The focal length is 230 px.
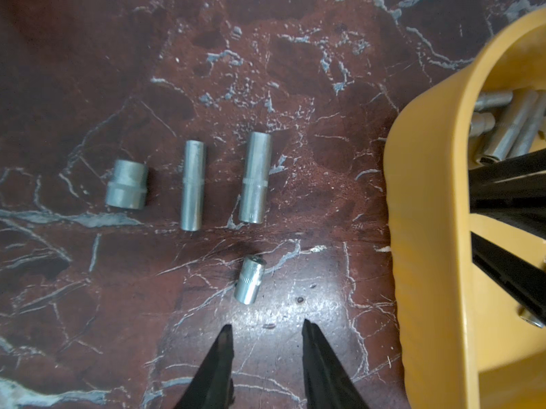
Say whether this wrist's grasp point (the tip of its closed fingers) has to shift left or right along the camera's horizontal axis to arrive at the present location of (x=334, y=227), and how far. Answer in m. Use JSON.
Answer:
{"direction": "right", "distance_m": 0.042}

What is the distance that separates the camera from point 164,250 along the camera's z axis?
0.449 ft

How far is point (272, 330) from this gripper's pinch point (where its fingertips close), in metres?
0.064

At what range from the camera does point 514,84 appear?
149 mm

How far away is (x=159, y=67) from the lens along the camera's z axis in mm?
128

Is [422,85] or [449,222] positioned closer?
[449,222]

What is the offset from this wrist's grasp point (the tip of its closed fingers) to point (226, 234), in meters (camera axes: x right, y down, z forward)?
(-0.027, -0.033, 0.047)

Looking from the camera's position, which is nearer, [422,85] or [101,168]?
[101,168]

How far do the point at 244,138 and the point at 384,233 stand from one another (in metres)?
0.111

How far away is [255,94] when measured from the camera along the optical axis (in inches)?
5.40

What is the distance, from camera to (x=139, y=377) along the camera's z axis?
14.2 centimetres

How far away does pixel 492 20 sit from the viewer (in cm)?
15.7

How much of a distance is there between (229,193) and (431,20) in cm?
16.7

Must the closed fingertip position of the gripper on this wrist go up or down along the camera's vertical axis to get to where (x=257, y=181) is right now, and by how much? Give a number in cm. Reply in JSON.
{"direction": "up", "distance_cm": 6.2}

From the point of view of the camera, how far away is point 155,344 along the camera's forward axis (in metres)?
0.141

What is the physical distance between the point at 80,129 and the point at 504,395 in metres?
0.330

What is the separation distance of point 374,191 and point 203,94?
122mm

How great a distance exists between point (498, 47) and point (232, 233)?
14.1 cm

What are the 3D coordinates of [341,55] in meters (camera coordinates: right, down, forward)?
(0.042, -0.087, 0.143)

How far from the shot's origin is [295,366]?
15.8cm

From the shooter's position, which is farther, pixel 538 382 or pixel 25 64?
pixel 538 382

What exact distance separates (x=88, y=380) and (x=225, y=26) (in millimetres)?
214

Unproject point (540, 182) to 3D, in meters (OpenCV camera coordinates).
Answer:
(0.101, -0.008, 0.088)

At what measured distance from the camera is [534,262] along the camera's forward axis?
177 mm

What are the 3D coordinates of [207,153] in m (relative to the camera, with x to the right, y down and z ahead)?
(-0.039, -0.028, 0.136)

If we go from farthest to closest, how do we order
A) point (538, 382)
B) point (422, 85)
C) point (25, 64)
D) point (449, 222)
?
1. point (538, 382)
2. point (422, 85)
3. point (25, 64)
4. point (449, 222)

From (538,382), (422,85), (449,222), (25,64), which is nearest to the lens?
(449,222)
